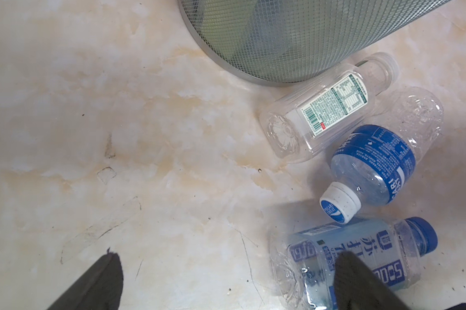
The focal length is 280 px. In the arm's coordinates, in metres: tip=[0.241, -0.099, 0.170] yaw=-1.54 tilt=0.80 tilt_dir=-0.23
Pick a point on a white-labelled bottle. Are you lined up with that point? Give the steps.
White-labelled bottle: at (326, 105)
Where the gripper would land if lowered vertically: (176, 231)
Offset right in the picture ≈ 0.122 m
Offset up in the picture ≈ 0.100 m
Picture right, in the arm's axes = (cos(yaw), sin(yaw)) = (cos(-1.54), sin(-1.54)) = (0.031, -1.000)
Picture up, in the arm's axes = (-sin(yaw), cos(yaw)) = (1.000, 0.031)
Move = offset right × picture right + offset up × picture up = 0.122 × (0.031, -1.000) + 0.100 × (1.000, 0.031) = (0.104, -0.119) m
Goal = tip + move = (0.241, -0.099) + (0.104, -0.119) = (0.345, -0.218) m
Distance to move = √(0.104² + (-0.119)²) = 0.158 m
Lined up (within 0.02 m)? 0.158 ≥ 0.02, so no
